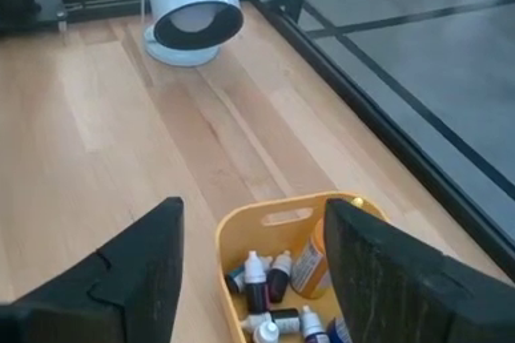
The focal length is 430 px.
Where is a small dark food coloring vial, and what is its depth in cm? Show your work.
Position in the image: (254, 270)
Opposite edges: (252, 251), (258, 312)
Span in pixels = sqrt((258 - 252)^2 + (312 - 251)^2) = 61 px
True span ≈ 4.8 cm
Distance = focal length * true span / span in pixels = 430 * 4.8 / 61 = 33.8 cm
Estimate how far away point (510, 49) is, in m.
2.546
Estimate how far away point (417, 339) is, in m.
0.067
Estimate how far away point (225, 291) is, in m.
0.315
